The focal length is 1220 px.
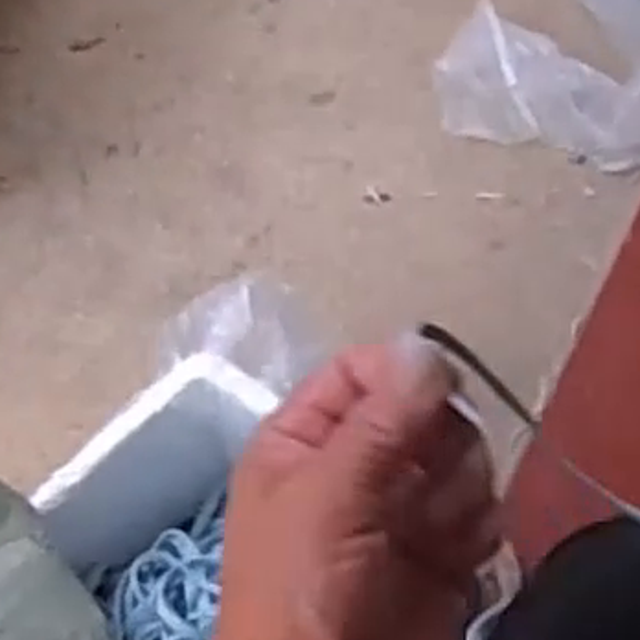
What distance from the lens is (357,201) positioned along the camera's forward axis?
1154 millimetres

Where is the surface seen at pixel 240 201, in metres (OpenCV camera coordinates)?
(-0.077, -0.114, 1.170)

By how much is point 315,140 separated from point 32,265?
298 millimetres

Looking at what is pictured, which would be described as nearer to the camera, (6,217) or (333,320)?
(333,320)

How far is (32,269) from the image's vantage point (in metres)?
1.156

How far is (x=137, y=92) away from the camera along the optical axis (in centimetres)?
128.5

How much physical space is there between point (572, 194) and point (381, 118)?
21.3 centimetres

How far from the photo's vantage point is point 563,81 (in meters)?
1.152

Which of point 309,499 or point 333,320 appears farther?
point 333,320

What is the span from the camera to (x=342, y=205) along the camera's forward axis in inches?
45.40

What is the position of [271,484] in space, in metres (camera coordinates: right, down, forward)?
(-0.014, 0.046, 0.342)

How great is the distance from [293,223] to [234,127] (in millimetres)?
142

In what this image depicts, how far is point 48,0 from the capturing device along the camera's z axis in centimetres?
138.8

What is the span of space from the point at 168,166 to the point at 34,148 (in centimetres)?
15.4

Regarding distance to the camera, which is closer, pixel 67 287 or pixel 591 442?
pixel 591 442

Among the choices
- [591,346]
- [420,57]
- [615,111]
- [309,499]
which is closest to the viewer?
[309,499]

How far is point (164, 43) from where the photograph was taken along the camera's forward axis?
4.331 ft

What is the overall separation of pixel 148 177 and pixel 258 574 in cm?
91.2

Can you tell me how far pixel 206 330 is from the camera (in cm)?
87.7

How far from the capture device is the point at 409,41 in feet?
4.107

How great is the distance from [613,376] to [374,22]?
50.5cm

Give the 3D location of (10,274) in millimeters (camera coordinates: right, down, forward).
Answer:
(-291, -43, 1154)

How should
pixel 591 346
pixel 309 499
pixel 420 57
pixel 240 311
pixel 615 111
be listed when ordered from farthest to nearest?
pixel 420 57 > pixel 615 111 > pixel 591 346 > pixel 240 311 > pixel 309 499
